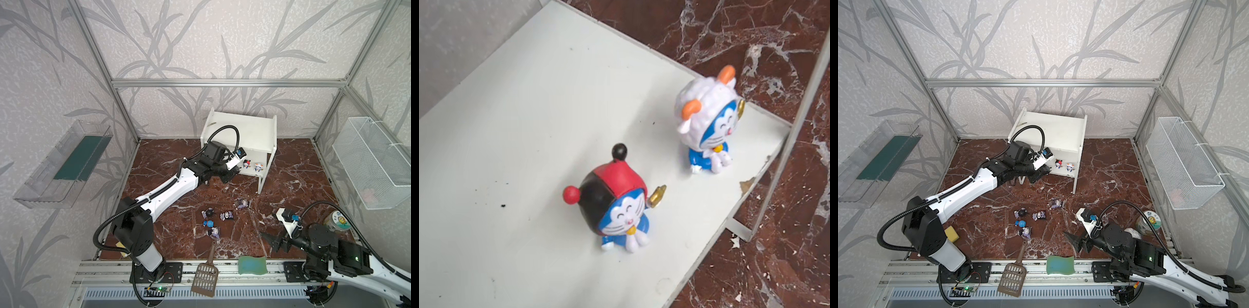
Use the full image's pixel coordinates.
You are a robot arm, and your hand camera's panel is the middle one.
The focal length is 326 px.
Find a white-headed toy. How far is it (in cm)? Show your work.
Pixel: (708, 121)
Opposite edges: (678, 132), (741, 113)
Size in pixels = √((741 - 678)² + (132 - 113)²) = 66 px
True size ≈ 3.0 cm
Depth = focal length · true size / size in pixels = 326 · 3.0 / 66 = 14.8 cm
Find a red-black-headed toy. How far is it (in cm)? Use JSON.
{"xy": [619, 211], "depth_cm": 12.9}
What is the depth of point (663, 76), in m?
0.201
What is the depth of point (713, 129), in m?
0.140
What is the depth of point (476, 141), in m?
0.201
